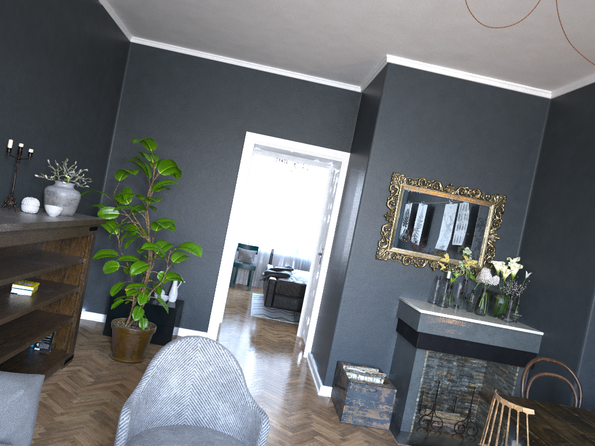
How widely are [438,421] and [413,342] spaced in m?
0.75

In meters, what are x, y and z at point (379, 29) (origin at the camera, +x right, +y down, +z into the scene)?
(0.62, -1.53, 3.91)

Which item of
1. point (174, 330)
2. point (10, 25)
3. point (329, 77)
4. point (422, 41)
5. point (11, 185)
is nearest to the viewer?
point (10, 25)

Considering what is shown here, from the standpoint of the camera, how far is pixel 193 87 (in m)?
5.45

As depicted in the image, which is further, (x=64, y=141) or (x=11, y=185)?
(x=64, y=141)

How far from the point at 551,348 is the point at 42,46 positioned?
167 inches

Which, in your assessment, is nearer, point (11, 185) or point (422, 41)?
point (11, 185)

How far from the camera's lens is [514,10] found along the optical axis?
3.20 meters

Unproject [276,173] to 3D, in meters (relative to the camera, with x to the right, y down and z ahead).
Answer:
(-0.41, -1.12, 10.05)

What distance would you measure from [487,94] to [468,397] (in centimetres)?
268

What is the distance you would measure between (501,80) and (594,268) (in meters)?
1.85

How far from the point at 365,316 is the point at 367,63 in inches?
90.8

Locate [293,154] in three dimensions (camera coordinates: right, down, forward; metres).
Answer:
(-0.05, -0.93, 6.24)

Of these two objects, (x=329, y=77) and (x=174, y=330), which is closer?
(x=174, y=330)

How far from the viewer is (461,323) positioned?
3960 millimetres

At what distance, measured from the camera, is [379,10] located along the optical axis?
3.58 meters

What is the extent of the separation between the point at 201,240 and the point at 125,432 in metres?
3.53

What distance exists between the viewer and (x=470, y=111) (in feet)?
14.8

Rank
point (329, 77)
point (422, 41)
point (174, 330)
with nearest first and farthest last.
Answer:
point (422, 41)
point (174, 330)
point (329, 77)

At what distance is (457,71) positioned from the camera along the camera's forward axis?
14.7 ft

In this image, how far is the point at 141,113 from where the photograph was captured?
5420 millimetres

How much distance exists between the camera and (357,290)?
451cm

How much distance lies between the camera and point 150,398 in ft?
7.58
